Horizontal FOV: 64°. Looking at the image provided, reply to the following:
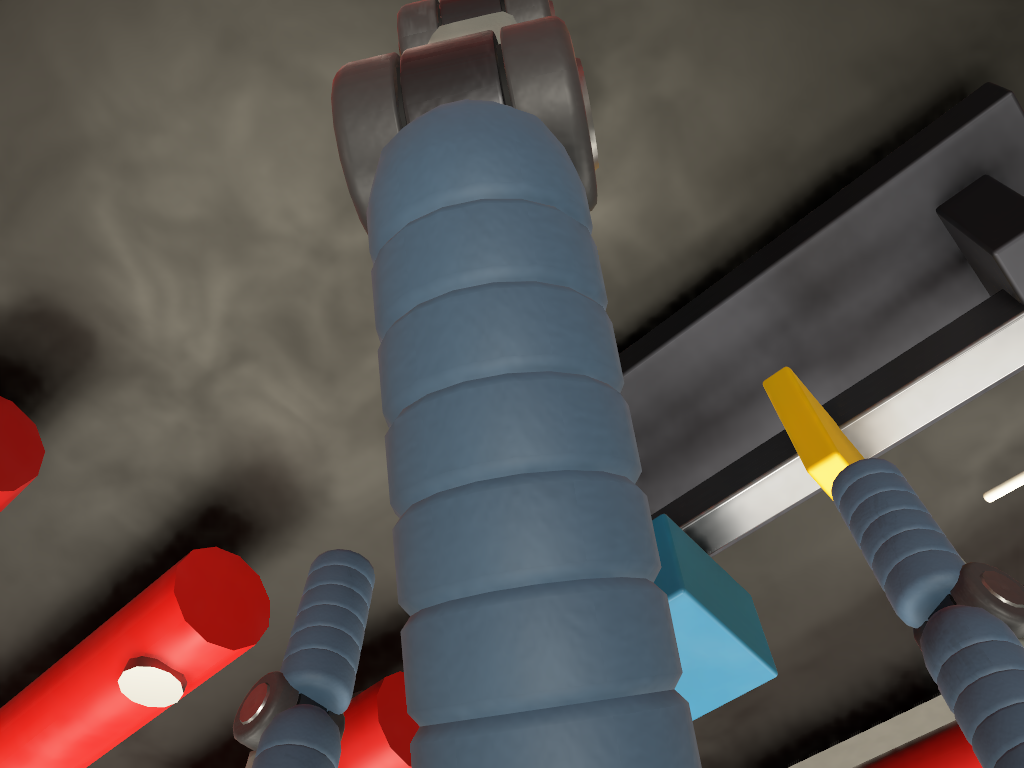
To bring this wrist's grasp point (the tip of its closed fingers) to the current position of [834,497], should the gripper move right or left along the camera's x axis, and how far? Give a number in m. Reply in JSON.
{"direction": "right", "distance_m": 0.061}

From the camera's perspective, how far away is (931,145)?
0.37 m

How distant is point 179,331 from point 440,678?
0.45 meters

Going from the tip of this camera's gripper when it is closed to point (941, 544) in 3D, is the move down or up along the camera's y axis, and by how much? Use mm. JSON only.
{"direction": "down", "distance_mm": 27}

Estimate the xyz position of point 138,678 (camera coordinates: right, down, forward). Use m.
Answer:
(-0.209, 0.165, 0.457)

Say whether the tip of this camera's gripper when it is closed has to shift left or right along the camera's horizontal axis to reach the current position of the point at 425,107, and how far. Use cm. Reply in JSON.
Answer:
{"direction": "left", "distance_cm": 1.8}

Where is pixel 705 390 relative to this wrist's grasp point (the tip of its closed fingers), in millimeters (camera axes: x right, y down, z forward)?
(90, 0, 256)

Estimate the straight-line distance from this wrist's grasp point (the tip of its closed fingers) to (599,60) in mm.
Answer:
255

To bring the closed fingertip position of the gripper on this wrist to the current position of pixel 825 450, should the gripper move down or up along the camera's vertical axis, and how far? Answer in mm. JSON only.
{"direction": "down", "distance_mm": 22}

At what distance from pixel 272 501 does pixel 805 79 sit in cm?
38.4

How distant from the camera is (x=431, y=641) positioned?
43 mm

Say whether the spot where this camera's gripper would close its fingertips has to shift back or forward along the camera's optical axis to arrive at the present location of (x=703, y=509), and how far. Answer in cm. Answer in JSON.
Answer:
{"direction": "forward", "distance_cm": 22.7}

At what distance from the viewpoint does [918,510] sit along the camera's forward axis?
0.17 m

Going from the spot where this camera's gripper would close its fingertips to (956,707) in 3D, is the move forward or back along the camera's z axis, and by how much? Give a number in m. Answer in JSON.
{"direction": "back", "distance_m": 0.038}

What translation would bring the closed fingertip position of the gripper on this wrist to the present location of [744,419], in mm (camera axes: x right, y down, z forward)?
(113, 15, 266)

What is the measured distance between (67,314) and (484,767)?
1.553ft

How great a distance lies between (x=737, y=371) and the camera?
1.395 feet

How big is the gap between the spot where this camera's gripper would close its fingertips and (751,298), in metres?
0.26

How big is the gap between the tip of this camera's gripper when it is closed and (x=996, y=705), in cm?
9.2

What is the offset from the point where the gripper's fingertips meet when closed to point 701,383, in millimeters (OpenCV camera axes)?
(87, -4, 253)
